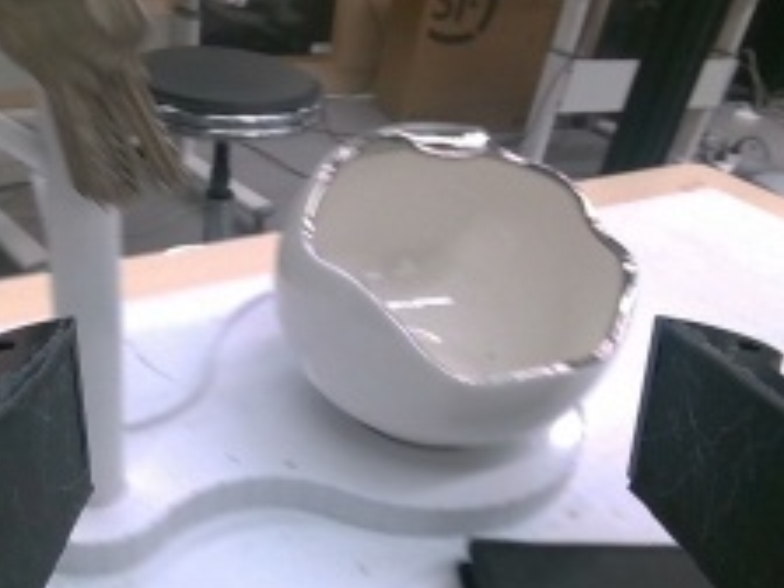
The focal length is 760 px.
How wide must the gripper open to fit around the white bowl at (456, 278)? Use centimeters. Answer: Close to 12.2 centimeters.
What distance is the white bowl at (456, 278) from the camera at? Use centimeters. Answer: It's roughly 34.5 centimeters from the lens.
